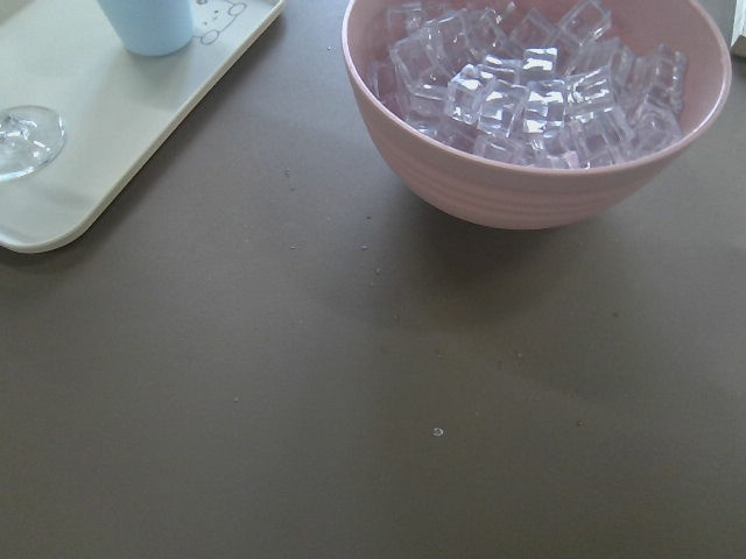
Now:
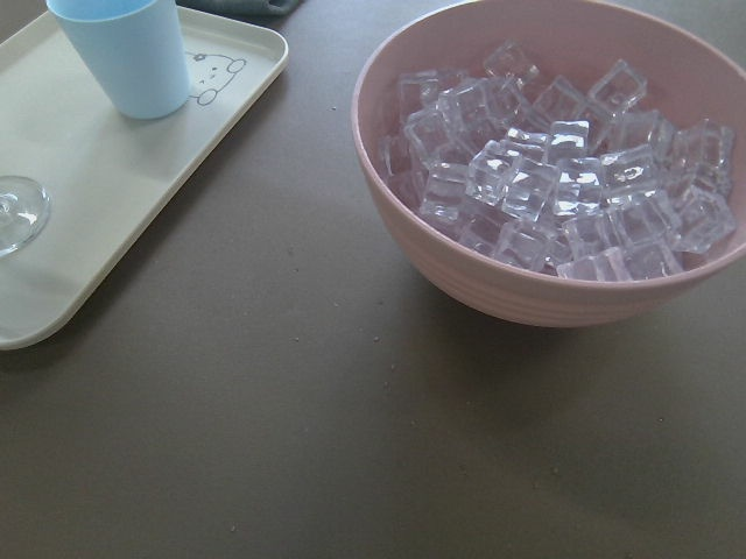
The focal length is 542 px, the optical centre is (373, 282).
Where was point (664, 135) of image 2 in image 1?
[626, 63]
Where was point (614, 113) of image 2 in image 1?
[581, 43]
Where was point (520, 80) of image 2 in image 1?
[498, 16]
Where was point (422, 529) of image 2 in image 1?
[401, 400]
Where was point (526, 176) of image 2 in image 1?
[498, 96]
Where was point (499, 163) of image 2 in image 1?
[475, 84]
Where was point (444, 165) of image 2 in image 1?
[426, 87]
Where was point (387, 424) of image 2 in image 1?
[372, 317]
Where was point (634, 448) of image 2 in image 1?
[590, 338]
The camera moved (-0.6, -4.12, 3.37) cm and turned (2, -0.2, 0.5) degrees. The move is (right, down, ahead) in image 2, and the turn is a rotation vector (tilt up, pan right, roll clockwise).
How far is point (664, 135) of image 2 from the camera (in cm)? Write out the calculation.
In image 1: (626, 63)
Lens distortion: small
With the camera's turn undone = (626, 63) rotated by (-2, 0.2, -0.5) degrees = (623, 82)
Disparity in y = 82 - 135 = -53 px
Pixels from centre = 82 - 282 = -200 px
Depth = (focal length * move down - pixels from centre * move ahead) / disparity = (542 * (-4.12) - (-200) * 3.37) / (-53) = (-2233.04 - (-674)) / (-53) = -1559.04 / (-53) = 29.4 cm
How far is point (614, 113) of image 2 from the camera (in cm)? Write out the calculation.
In image 1: (581, 43)
Lens distortion: small
With the camera's turn undone = (581, 43) rotated by (-2, 0.2, -0.5) degrees = (578, 63)
Disparity in y = 63 - 113 = -50 px
Pixels from centre = 63 - 282 = -219 px
Depth = (focal length * move down - pixels from centre * move ahead) / disparity = (542 * (-4.12) - (-219) * 3.37) / (-50) = (-2233.04 - (-738.03)) / (-50) = -1495.01 / (-50) = 29.9 cm
